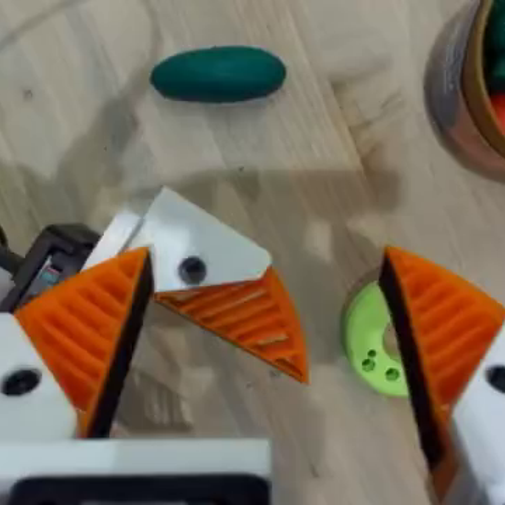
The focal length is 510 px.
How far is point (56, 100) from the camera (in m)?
0.358
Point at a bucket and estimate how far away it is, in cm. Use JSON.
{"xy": [469, 119], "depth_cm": 29.9}
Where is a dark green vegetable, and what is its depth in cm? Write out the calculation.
Position in the image: (215, 73)
Edges: (150, 74), (286, 74)
Apparent size = 286 - 150 = 136 px
Actual size ~ 9.0 cm
Distance = focal length * actual size / apparent size = 510 * 9.0 / 136 = 33.8 cm
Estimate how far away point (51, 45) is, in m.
0.354
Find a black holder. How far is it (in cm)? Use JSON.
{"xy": [55, 258], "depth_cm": 18.7}
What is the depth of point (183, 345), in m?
0.381
